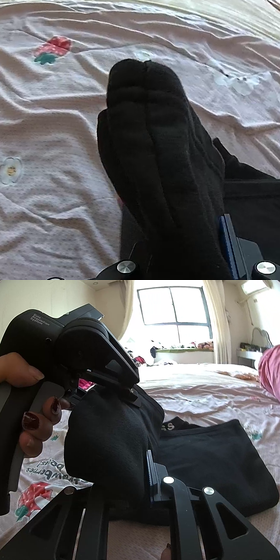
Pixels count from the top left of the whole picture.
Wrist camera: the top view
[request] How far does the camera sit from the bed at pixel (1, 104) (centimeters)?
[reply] It's roughly 26.8 cm from the lens.
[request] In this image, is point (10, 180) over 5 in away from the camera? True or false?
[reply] True.
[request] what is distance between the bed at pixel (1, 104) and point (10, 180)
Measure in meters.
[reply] I get 0.105 m.
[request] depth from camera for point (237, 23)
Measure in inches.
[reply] About 20.5 in.
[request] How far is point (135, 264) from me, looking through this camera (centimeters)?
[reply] I'd say 7.7 cm.
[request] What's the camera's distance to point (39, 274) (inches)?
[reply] Around 7.1 in.
